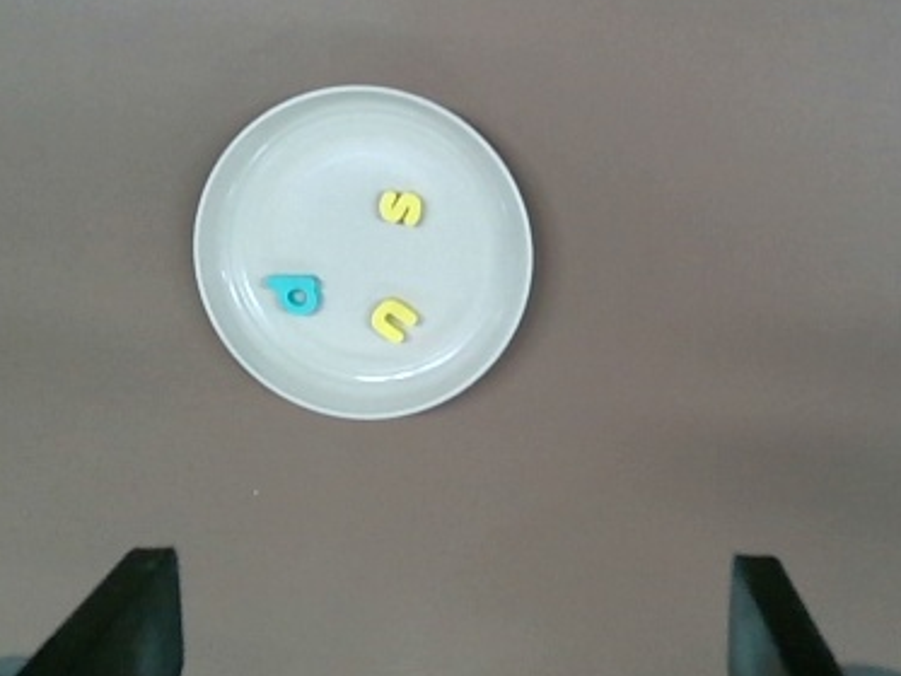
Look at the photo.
Q: Is the plate located at [361, 242] to the gripper's left or to its right? Answer in a sentence.
A: In this image, the plate located at [361, 242] sits on the gripper's left.
Q: How far is the plate located at [361, 242] displaced vertically from the end effector's aim, in the end effector frame (cm)? Answer in a sentence.
A: To bring the jaws onto the plate located at [361, 242] vertically in the wrist view, the gripper should travel 0.9 cm up.
